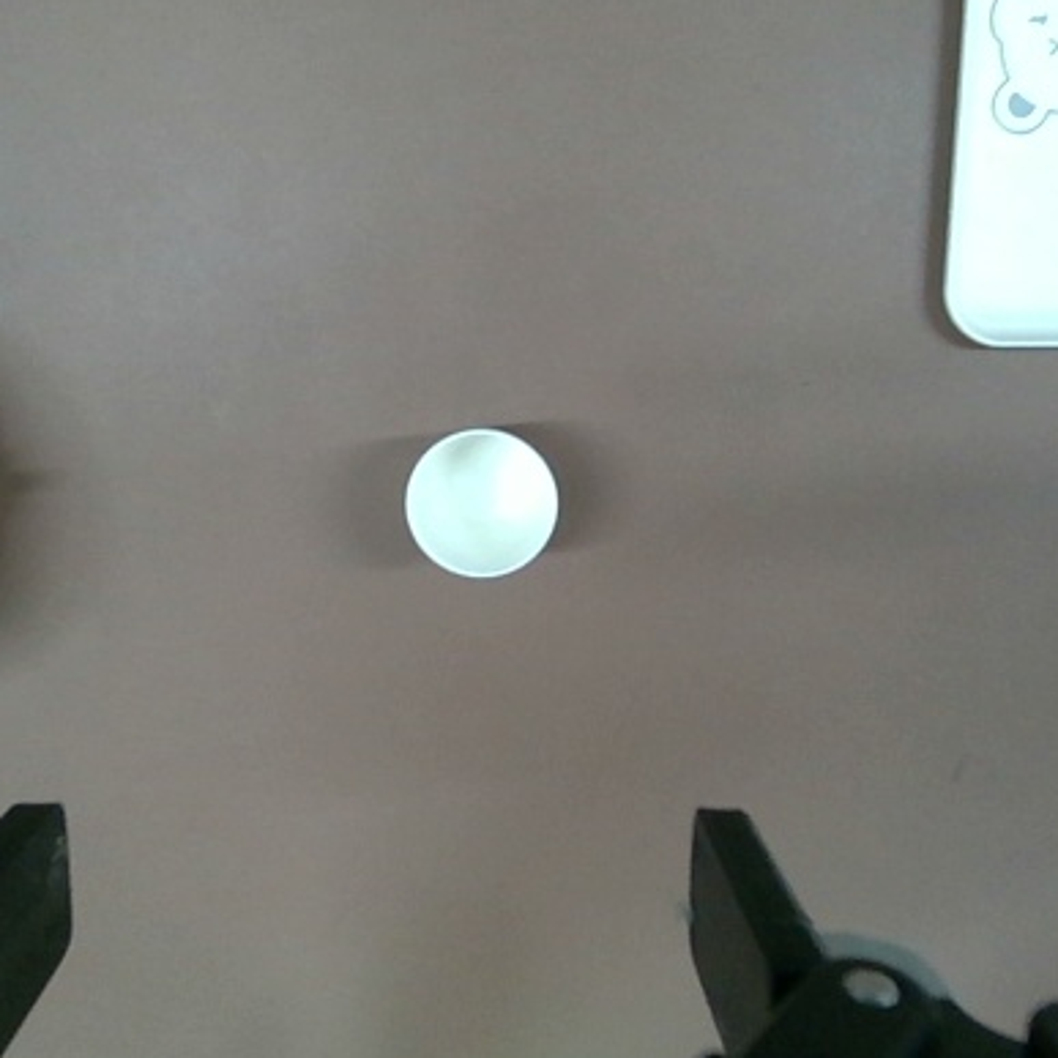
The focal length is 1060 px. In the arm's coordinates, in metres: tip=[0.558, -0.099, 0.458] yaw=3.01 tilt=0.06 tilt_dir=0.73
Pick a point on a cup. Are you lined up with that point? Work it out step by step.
Cup: pixel (482, 496)
Going straight down, the gripper lands at: (454, 487)
Error right in the image ≈ 0.014 m
Error up in the image ≈ -0.004 m
Image right, in the arm's axes = (cos(yaw), sin(yaw)) = (cos(3.01), sin(3.01)) = (-0.991, 0.131)
Image up, in the arm's axes = (-sin(yaw), cos(yaw)) = (-0.131, -0.991)
Move = error right × image right + error up × image up = 0.014 × (-0.991, 0.131) + (-0.004) × (-0.131, -0.991) = (-0.013, 0.006) m
Target = tip + move = (0.558, -0.099) + (-0.013, 0.006) = (0.545, -0.093) m
Distance to move = √((-0.013)² + 0.006²) = 0.014 m
Lined up (within 0.02 m)? 0.014 < 0.02, so yes
